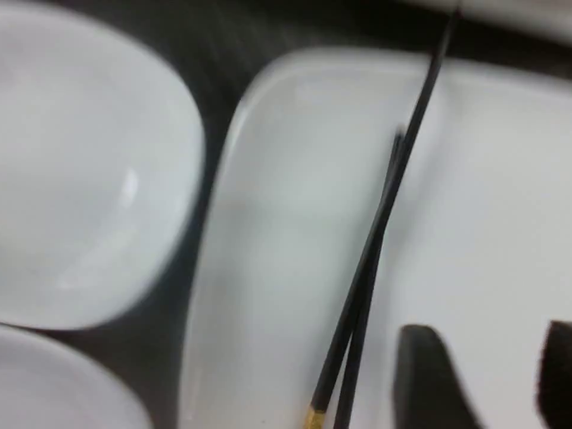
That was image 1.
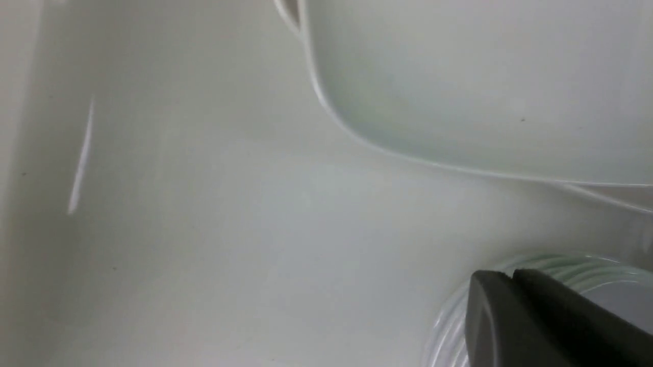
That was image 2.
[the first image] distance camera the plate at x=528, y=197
272 millimetres
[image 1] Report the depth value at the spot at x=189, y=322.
255 millimetres
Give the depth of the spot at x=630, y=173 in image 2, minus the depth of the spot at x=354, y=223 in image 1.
-52 millimetres
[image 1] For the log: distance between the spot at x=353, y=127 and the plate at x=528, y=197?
97 millimetres
